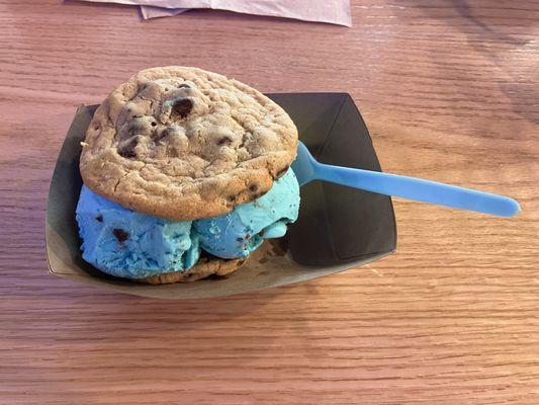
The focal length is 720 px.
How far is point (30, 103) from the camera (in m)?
0.384
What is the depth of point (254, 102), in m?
0.323
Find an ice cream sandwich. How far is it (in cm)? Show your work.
Location: (184, 176)
Edges: (81, 247), (283, 111)
Size in the image = √((283 - 81)² + (247 - 111)²) = 244 px
Real size ≈ 10.1 cm
Distance from the camera = focal length × real size / size in the image = 720 × 10.1 / 244 = 29.8 cm
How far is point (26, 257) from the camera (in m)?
0.327
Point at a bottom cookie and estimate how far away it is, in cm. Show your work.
Location: (197, 271)
Edges: (135, 280), (246, 260)
Size in the image = √((246 - 135)² + (280 - 260)²) = 113 px
Real size ≈ 4.9 cm
Distance from the camera = focal length × real size / size in the image = 720 × 4.9 / 113 = 31.2 cm
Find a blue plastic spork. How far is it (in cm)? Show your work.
Location: (401, 186)
Edges: (292, 164), (519, 209)
Size in the image = √((519 - 292)² + (209 - 164)²) = 231 px
Real size ≈ 9.8 cm
Distance from the camera = focal length × real size / size in the image = 720 × 9.8 / 231 = 30.5 cm
